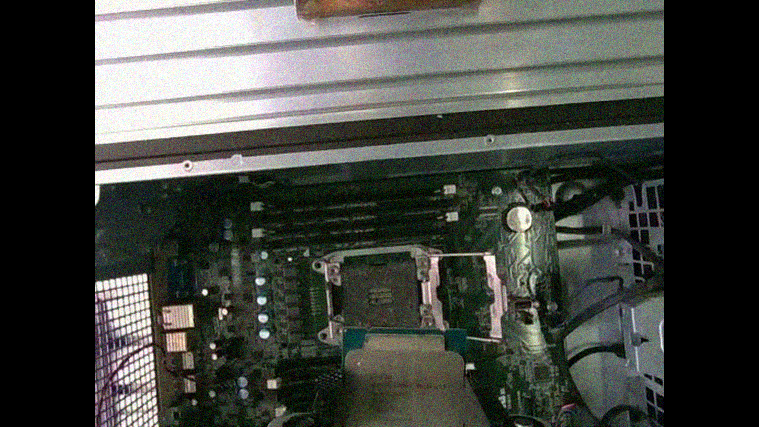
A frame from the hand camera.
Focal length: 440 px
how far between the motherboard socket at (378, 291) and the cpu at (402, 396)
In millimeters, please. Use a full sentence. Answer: The segment joining the motherboard socket at (378, 291) and the cpu at (402, 396) has a length of 188 millimeters.
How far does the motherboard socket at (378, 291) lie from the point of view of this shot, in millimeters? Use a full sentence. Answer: Along the camera's viewing axis, the motherboard socket at (378, 291) is 340 millimeters out.
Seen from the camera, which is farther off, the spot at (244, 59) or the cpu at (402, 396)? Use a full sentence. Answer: Checking the spot at (244, 59) against the cpu at (402, 396), the farther from the camera turns out to be the spot at (244, 59).
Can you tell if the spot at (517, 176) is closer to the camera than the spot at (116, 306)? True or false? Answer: False.
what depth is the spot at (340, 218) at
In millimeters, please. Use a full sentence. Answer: Relative to the camera, the spot at (340, 218) sits at a depth of 344 millimeters.
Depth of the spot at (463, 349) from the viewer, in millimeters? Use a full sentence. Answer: The spot at (463, 349) appears at a camera distance of 162 millimeters.
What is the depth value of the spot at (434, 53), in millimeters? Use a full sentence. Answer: Looking through the camera, the spot at (434, 53) is about 374 millimeters away.
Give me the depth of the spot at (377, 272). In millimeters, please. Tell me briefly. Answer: The depth of the spot at (377, 272) is 341 millimeters.
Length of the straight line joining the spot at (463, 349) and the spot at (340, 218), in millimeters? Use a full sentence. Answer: As the crow flies, the spot at (463, 349) to the spot at (340, 218) is 198 millimeters.
